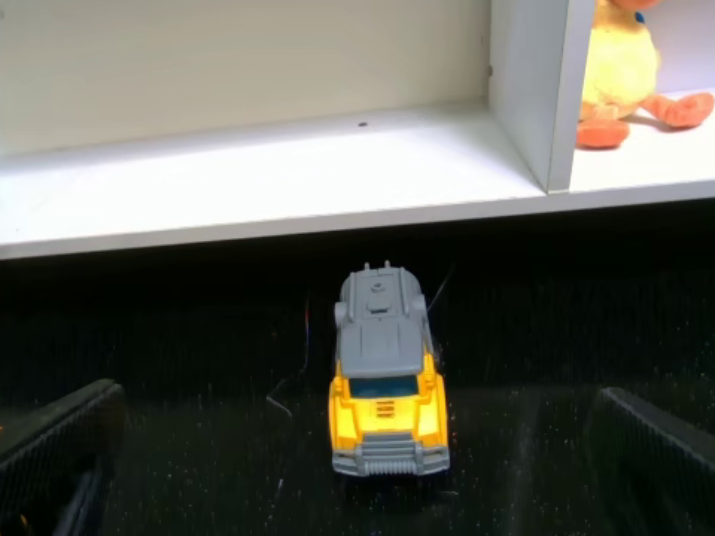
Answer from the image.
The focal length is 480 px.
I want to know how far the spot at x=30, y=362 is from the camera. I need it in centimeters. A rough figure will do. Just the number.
35
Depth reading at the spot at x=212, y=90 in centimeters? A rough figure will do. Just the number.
45
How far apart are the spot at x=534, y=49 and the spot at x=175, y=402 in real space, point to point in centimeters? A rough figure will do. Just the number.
31
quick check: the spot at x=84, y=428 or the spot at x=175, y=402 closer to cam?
spot at x=84, y=428
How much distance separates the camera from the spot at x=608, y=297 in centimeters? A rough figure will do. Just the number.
35
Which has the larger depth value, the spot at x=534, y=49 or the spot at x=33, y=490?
spot at x=534, y=49
